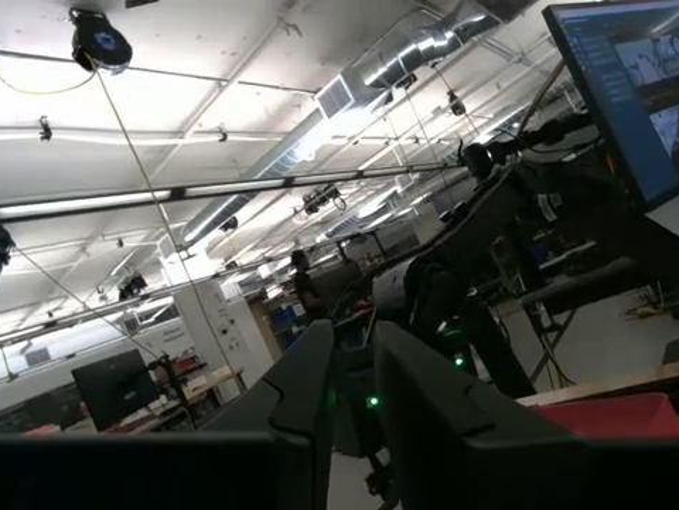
(1) The ceiling located at (259, 114) to the spot at (149, 50), how far, in metres?
Solution: 1.39 m
(2) What's the z-distance of the ceiling located at (259, 114) from the camera, in metres?
Solution: 4.12 m
(3) If I'm looking through this camera, how far away is the spot at (535, 40), in metres?
Solution: 5.11 m
(4) Estimate depth: the spot at (671, 37). (in metres)
Solution: 1.10 m
(5) What's the camera depth reading for the spot at (365, 133), in metres?
Solution: 5.33 m
(6) If you stretched a string from the spot at (285, 26) straight to the spot at (405, 153), how long would it be, in metres?
Solution: 2.73 m
(7) So how far away from us is the spot at (149, 50) in this picture, in metres?
Solution: 2.81 m
